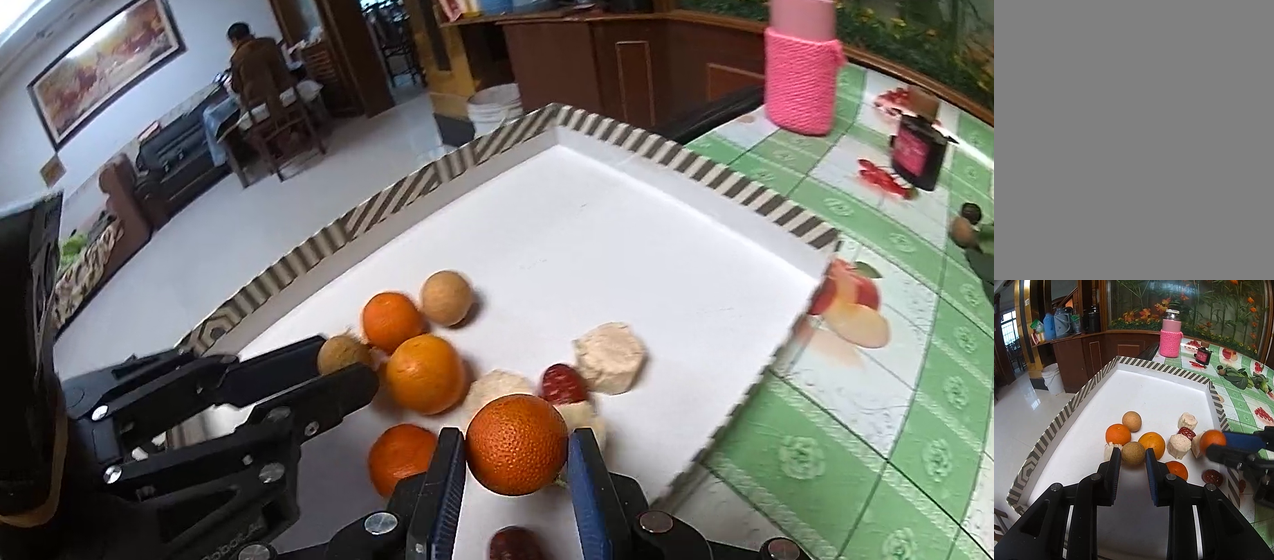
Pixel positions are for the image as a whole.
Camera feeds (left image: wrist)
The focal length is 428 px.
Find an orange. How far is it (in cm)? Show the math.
Pixel: (515, 443)
Edges: (515, 395), (519, 496)
Size in the image = sqrt((519 - 515)**2 + (496 - 395)**2) = 101 px
Real size ~ 2.9 cm
Distance = focal length * real size / size in the image = 428 * 2.9 / 101 = 12.3 cm
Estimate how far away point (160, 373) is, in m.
0.131
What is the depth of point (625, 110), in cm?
127.1
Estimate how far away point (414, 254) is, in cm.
25.6
